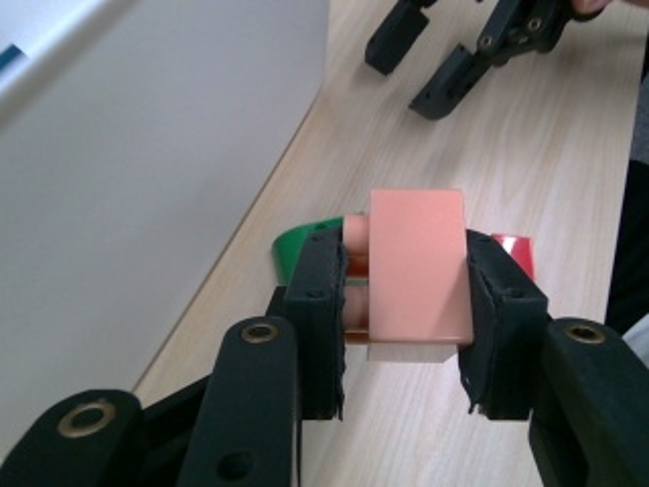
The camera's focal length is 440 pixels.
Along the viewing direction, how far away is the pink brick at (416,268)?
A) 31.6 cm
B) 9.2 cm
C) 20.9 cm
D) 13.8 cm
B) 9.2 cm
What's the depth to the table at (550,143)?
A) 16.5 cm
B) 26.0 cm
B) 26.0 cm
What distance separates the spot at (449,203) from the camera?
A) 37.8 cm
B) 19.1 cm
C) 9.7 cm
C) 9.7 cm
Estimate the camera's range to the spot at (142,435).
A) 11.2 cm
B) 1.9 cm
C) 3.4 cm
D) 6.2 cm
D) 6.2 cm
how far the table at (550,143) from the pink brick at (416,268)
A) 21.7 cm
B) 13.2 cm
A) 21.7 cm
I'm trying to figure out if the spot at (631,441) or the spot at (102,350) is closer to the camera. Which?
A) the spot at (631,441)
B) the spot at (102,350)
A) the spot at (631,441)
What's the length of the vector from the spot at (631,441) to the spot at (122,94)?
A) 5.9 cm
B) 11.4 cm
B) 11.4 cm
